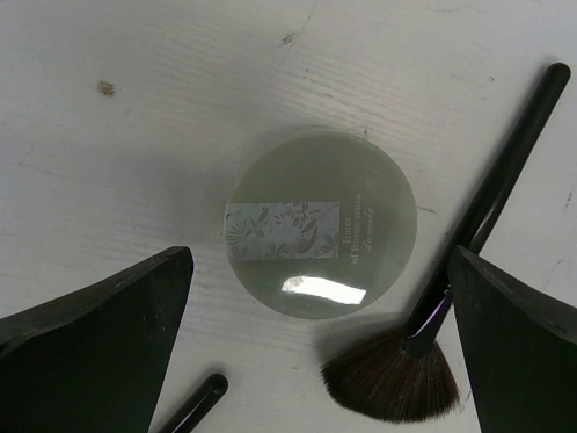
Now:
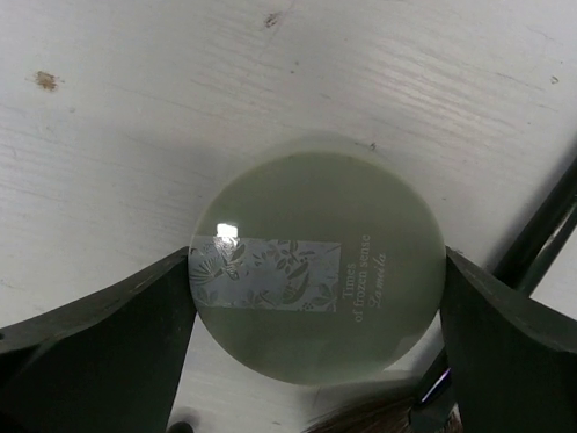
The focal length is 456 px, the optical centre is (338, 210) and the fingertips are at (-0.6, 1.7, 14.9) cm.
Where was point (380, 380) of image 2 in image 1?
[378, 320]
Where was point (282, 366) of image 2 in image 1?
[299, 306]
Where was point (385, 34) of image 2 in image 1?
[371, 48]
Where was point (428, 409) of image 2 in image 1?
[416, 339]
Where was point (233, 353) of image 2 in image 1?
[261, 299]
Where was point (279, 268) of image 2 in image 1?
[294, 225]
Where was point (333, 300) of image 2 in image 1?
[335, 247]
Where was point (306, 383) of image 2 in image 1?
[320, 319]
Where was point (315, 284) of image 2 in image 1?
[322, 236]
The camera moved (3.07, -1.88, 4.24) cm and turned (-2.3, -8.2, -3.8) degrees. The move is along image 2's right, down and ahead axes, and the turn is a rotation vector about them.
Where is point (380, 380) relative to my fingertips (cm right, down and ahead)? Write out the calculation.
Match in image 1: (378, 320)
Lens distortion: small
Corrected for the turn = (378, 320) rotated by (2.3, 8.2, 3.8) degrees = (437, 308)
Disparity in y = 308 − 380 = -72 px
Pixels from centre = 308 − 210 = 98 px
Depth = (focal length × move down − pixels from centre × move ahead) ÷ disparity = (456 × (-1.88) − 98 × 4.24) ÷ (-72) = (-857.28 − 415.52) ÷ (-72) = -1272.8 ÷ (-72) = 17.7 cm
Right of the camera = (x − centre x) × depth ÷ focal length = (380 − 338) × 17.7 ÷ 456 = 1.6 cm
Down from the camera = (y − centre y) × depth ÷ focal length = (380 − 210) × 17.7 ÷ 456 = 6.6 cm
Offset = (right, down, depth) − fingertips = (1.6, 6.6, 17.7) − (-0.6, 1.7, 14.9) = (2.2, 4.9, 2.8) cm
Between the fingers? no
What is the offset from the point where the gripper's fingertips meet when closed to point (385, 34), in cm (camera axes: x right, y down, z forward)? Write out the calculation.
Match in image 1: (371, 48)
Lens distortion: small
Corrected for the turn = (371, 48) rotated by (2.3, 8.2, 3.8) degrees = (451, 28)
Disparity in x = 451 − 385 = 66 px
Pixels from centre = 451 − 338 = 113 px
Depth = (focal length × move right − pixels from centre × move ahead) ÷ disparity = (456 × 3.07 − 113 × 4.24) ÷ 66 = (1399.92 − 479.12) ÷ 66 = 920.8 ÷ 66 = 14.0 cm
Right of the camera = (x − centre x) × depth ÷ focal length = (385 − 338) × 14.0 ÷ 456 = 1.4 cm
Down from the camera = (y − centre y) × depth ÷ focal length = (34 − 210) × 14.0 ÷ 456 = -5.4 cm
Offset = (right, down, depth) − fingertips = (1.4, -5.4, 14.0) − (-0.6, 1.7, 14.9) = (2.0, -7.1, -0.9) cm
Between the fingers? no
